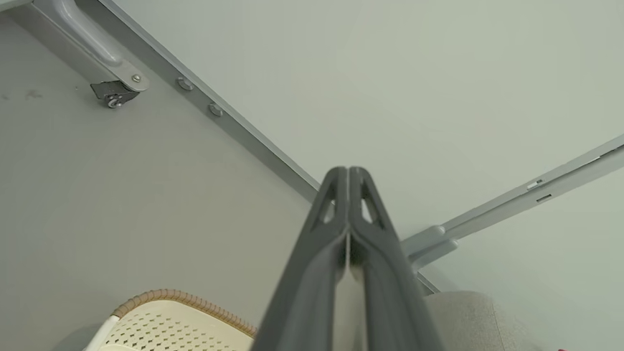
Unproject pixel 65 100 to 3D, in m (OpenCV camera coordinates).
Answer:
(-0.391, -0.120, 0.575)

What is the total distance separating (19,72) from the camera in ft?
1.775

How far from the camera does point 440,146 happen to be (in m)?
0.727

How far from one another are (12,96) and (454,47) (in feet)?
2.284

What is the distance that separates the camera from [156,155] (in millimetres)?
651

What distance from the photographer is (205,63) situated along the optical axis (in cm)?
69.2

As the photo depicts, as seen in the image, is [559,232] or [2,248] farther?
[559,232]

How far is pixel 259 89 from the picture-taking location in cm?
70.7

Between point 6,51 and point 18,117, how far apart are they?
12.1cm

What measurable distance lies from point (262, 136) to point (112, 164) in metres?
0.297

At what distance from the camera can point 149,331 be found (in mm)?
435

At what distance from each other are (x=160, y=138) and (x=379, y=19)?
0.450 meters

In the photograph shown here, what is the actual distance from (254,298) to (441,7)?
23.55 inches

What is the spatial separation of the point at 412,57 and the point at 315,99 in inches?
7.96

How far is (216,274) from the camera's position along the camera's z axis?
0.620 meters

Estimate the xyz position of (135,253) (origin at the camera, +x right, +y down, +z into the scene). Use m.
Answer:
(-0.259, 0.115, 0.542)

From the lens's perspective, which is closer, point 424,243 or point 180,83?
point 180,83

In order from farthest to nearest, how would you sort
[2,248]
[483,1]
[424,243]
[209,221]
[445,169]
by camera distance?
1. [424,243]
2. [445,169]
3. [209,221]
4. [483,1]
5. [2,248]

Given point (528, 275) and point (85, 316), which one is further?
point (528, 275)

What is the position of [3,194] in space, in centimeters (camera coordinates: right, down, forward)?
(-38.8, 2.4, 45.9)

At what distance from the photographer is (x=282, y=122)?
2.456 ft

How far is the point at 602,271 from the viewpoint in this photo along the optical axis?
0.879 meters

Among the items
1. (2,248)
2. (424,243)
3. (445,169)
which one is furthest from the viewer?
(424,243)
